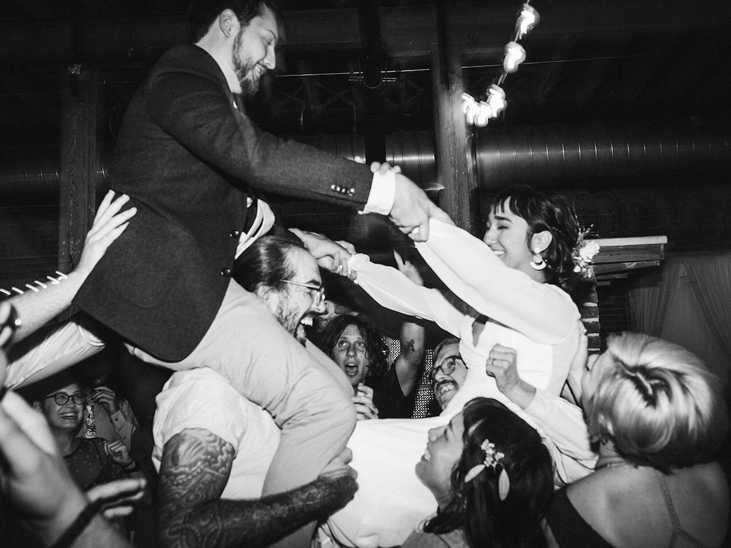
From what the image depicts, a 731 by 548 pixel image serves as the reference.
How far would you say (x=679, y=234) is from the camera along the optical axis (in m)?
8.82

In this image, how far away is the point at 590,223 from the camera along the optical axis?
8554mm

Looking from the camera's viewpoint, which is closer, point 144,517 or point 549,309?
point 549,309

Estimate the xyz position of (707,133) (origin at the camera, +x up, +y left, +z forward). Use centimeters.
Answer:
(157, -381, 643)

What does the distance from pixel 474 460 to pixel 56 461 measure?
1317mm

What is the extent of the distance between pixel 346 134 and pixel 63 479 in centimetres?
626

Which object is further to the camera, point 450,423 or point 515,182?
point 515,182

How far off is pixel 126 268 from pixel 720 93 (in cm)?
707

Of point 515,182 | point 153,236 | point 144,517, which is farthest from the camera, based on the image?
point 515,182

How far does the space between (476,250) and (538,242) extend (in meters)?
0.56

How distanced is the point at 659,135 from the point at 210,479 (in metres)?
6.50

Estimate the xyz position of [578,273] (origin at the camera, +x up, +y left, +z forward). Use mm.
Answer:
(1, -892, 2412)

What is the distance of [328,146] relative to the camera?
6532 millimetres

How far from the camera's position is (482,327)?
2302mm

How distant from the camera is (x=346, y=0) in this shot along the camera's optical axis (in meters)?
4.43

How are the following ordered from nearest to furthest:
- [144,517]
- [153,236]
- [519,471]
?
[153,236], [519,471], [144,517]

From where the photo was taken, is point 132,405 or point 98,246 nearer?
point 98,246

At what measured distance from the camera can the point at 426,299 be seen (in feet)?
8.70

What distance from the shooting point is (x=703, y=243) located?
8831mm

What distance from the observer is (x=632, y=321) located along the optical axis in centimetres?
880

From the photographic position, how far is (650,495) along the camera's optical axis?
1.74 m

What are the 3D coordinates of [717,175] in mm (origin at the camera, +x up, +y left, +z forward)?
(1131, -4022, 6593)

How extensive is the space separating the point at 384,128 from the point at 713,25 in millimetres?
2903
